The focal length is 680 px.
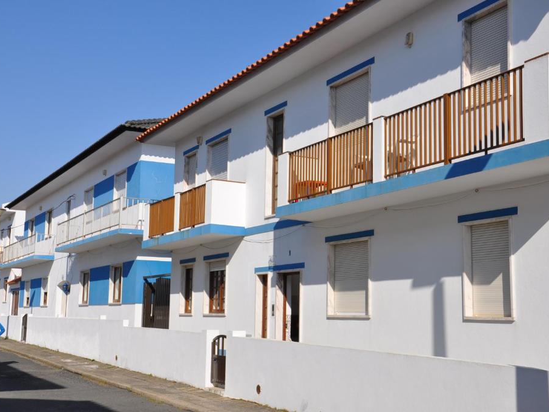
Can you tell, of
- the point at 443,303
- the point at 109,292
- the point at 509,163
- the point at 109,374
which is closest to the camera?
the point at 509,163

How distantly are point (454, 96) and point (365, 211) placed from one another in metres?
3.27

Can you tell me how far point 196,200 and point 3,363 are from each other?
8.83m

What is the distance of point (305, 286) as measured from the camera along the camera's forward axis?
13.9 meters

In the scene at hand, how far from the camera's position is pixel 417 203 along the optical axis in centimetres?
1117

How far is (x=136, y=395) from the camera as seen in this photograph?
13804 millimetres

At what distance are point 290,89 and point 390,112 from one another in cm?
369

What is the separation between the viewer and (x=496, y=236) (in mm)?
9885

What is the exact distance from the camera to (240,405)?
1215cm

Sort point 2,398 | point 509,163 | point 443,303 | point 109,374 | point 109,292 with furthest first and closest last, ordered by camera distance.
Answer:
point 109,292, point 109,374, point 2,398, point 443,303, point 509,163

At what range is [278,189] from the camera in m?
13.7

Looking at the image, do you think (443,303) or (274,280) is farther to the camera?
(274,280)

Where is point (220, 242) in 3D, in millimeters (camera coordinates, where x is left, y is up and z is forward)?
(1374, -934, 17433)

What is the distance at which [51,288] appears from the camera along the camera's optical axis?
32.9m

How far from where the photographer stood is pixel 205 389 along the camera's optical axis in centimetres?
1410

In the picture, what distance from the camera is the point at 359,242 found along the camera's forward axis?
41.5 feet

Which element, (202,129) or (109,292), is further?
(109,292)

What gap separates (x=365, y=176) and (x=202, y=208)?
629cm

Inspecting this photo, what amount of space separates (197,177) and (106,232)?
610 centimetres

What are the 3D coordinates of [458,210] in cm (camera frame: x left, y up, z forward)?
(-278, -7, 1034)

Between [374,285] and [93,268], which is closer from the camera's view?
[374,285]

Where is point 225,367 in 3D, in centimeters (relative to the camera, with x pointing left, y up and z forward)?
(99, -326, 1383)

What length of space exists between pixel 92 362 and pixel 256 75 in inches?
421
